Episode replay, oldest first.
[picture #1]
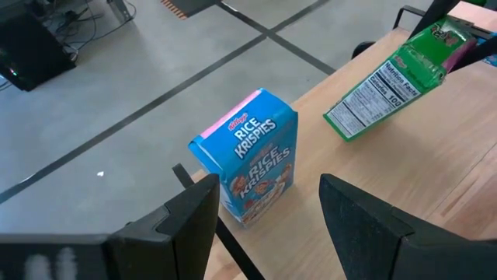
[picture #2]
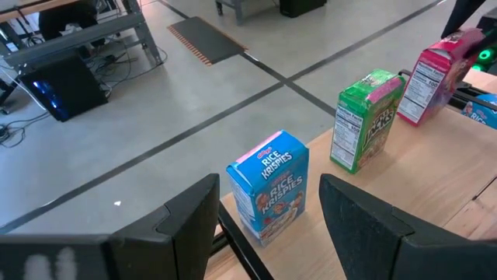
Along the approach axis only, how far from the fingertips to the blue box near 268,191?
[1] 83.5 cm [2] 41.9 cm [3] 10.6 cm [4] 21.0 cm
3
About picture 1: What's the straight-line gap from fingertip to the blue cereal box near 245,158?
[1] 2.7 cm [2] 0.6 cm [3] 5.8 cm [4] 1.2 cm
3
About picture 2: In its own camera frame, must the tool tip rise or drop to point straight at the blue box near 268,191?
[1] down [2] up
1
